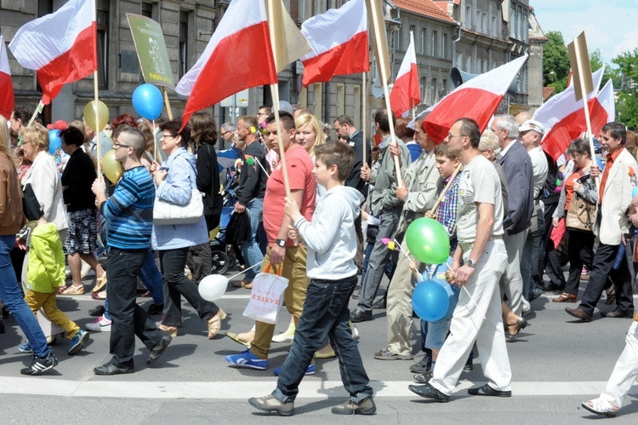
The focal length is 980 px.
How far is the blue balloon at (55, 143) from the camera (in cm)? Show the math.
Edges: (53, 129), (53, 155)
True span ≈ 32.5 cm
Apparent span = 155 - 129 = 26 px
Distance from the camera = focal length · true span / apparent span = 980 · 32.5 / 26 = 1225.0 cm
